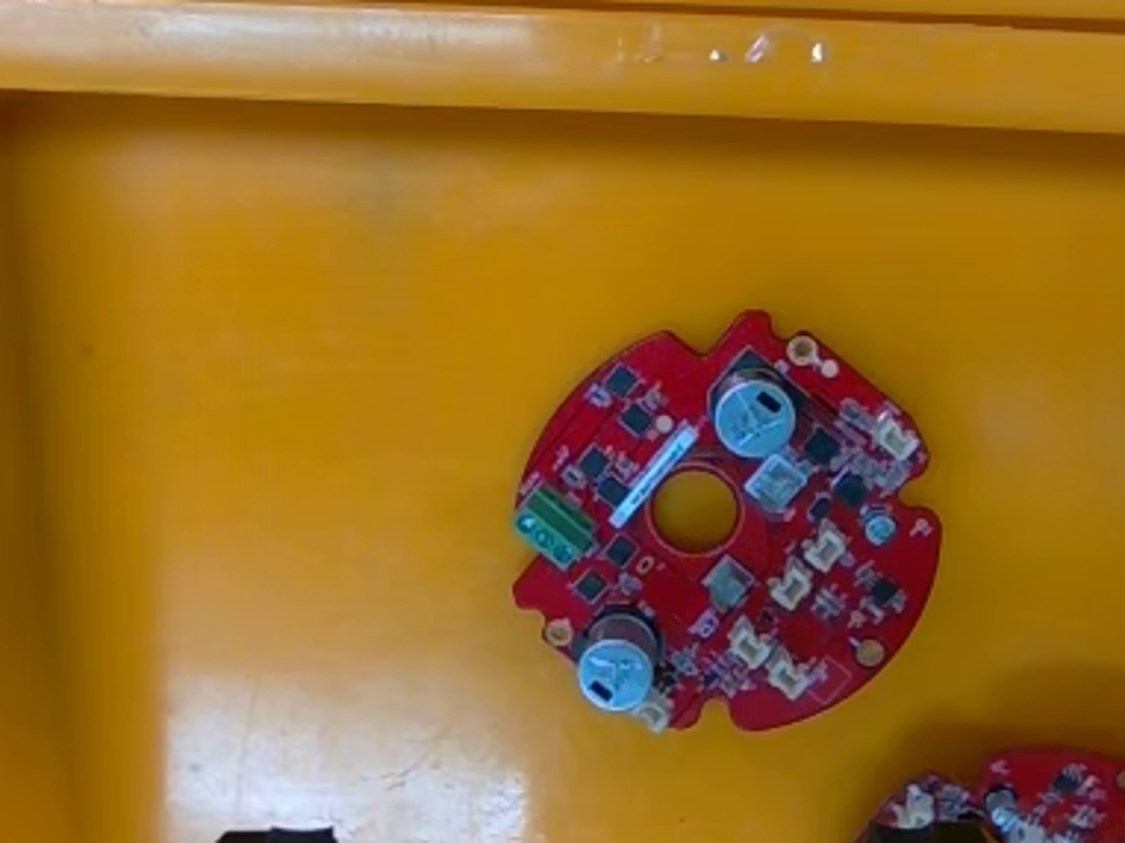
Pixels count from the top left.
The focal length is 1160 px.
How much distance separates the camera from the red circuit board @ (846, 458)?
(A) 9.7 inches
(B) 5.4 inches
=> A
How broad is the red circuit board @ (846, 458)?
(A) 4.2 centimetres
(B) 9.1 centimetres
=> B
